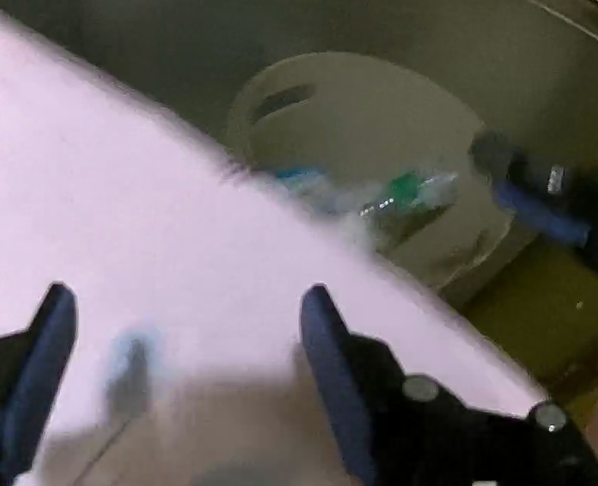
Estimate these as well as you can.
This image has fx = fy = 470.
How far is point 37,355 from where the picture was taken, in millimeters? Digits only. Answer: 87
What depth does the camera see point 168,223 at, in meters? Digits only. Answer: 0.208
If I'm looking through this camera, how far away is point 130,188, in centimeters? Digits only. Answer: 21.0
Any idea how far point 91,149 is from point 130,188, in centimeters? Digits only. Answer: 3.1
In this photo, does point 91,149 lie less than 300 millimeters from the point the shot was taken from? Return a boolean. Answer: True
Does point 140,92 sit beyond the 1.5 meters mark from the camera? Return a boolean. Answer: False
